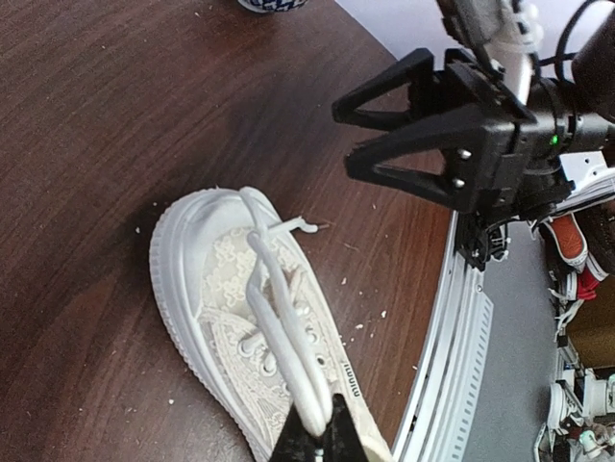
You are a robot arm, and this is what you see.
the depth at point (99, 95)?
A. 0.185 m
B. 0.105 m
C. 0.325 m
A

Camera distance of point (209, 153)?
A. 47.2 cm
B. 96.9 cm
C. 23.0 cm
C

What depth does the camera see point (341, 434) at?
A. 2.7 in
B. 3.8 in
A

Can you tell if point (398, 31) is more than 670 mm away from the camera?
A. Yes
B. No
B

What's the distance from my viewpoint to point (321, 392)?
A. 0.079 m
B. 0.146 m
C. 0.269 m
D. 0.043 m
A

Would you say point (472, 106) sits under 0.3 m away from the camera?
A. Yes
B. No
A

